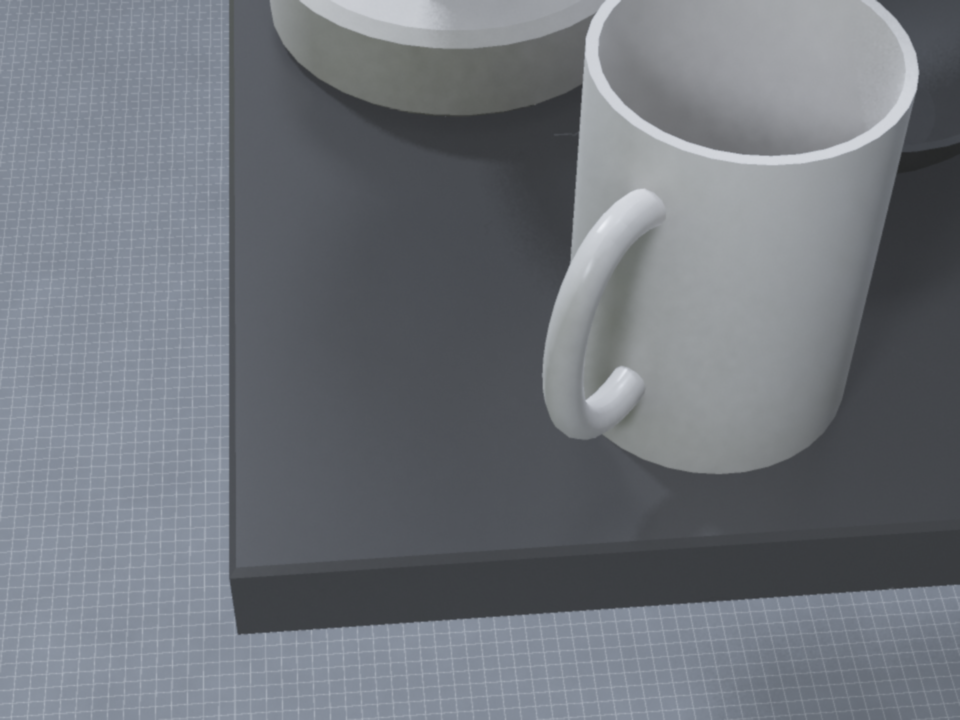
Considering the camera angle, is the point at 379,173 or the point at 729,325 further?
the point at 379,173

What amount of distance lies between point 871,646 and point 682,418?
0.867m

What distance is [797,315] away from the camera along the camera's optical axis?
0.461 meters

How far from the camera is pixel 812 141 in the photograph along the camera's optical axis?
0.503 meters

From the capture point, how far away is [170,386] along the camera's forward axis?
1462 mm

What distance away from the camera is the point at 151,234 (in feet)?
5.180

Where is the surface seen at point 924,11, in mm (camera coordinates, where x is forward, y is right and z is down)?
(618, 149, -117)

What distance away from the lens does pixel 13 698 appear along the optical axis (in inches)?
49.89

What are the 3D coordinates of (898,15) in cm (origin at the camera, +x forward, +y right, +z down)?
(62.2, 14.1, -11.6)

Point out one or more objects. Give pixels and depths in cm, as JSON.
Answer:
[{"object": "mug", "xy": [725, 232], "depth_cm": 43.7}]

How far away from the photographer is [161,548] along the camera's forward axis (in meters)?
1.355

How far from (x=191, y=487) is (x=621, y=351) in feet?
3.119

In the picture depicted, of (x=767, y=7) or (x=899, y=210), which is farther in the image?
(x=899, y=210)

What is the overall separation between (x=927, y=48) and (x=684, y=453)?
0.650 feet

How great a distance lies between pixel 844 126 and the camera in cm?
49.0

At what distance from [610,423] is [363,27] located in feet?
0.574

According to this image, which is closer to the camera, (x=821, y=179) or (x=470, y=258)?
(x=821, y=179)

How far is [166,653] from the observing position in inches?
50.92
